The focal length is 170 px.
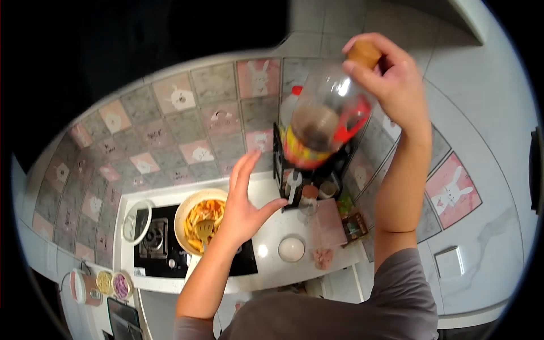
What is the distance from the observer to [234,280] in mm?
643

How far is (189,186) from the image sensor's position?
2.949 ft

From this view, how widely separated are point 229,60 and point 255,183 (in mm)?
646

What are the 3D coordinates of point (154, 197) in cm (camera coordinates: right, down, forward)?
(-73.2, 16.2, 83.5)

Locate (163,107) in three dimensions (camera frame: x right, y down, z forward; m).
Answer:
(-0.410, -0.226, 0.496)

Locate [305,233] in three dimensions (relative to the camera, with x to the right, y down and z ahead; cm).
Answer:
(13.1, 29.5, 77.5)

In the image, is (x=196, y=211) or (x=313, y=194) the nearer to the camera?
(x=196, y=211)

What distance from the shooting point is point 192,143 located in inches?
26.40

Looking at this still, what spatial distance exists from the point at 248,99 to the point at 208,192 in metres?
0.456

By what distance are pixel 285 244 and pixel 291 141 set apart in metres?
0.558

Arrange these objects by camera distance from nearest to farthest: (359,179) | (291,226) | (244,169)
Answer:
1. (244,169)
2. (359,179)
3. (291,226)

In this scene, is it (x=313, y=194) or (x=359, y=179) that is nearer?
(x=359, y=179)

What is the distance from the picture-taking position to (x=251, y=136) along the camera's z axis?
721 millimetres

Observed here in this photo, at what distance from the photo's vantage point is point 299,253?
2.230 feet

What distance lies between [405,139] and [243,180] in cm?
24.8

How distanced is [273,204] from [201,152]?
0.570 m

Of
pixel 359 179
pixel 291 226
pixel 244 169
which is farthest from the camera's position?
pixel 291 226

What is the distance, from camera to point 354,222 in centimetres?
72.0

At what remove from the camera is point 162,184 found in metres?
0.838

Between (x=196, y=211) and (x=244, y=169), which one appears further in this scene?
(x=196, y=211)

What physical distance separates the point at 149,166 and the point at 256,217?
0.740m

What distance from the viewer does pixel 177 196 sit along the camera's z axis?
2.918 feet

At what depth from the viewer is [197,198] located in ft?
2.451
